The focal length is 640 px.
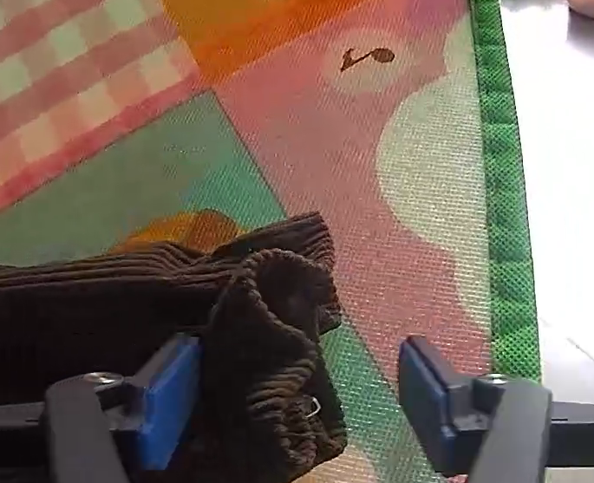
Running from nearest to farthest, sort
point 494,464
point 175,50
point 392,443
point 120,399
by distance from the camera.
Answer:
point 494,464
point 120,399
point 392,443
point 175,50

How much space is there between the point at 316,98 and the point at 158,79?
0.203ft

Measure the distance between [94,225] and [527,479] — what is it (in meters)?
0.180

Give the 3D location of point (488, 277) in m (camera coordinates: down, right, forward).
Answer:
(0.010, 0.053, 0.175)

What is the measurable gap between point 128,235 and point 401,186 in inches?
3.58

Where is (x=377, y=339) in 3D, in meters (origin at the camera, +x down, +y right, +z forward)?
(0.027, 0.022, 0.175)

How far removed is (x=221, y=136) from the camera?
22.2 centimetres

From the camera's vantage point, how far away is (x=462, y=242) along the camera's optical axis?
0.601 ft

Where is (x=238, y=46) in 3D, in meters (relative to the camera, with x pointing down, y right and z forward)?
(-0.073, -0.022, 0.238)

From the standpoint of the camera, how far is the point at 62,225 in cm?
22.0

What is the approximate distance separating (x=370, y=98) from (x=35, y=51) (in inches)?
5.38

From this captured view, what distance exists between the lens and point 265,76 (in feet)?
0.753

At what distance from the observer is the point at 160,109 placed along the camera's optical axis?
231mm

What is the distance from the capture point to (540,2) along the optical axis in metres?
1.701

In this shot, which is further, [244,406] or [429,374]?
[244,406]

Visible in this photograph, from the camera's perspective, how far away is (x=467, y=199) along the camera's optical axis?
0.622 ft

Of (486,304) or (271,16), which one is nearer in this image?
(486,304)

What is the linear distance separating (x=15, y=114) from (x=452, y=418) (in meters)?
0.208

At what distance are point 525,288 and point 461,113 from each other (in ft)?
0.211

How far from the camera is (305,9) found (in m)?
0.239

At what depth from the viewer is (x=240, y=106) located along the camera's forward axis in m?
0.226

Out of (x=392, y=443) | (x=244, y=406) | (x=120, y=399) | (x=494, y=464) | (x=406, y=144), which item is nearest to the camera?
(x=494, y=464)

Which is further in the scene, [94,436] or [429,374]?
[429,374]
